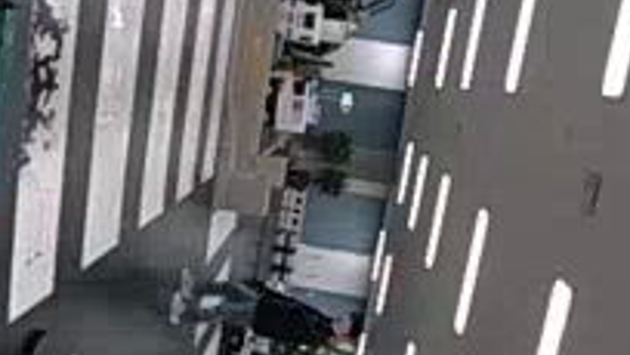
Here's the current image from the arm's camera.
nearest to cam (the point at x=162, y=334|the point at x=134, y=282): the point at x=134, y=282
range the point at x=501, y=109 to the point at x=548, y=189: 1.90 m
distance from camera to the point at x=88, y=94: 2.99 m
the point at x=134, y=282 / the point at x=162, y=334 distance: 1.27 m
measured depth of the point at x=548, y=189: 4.96 m
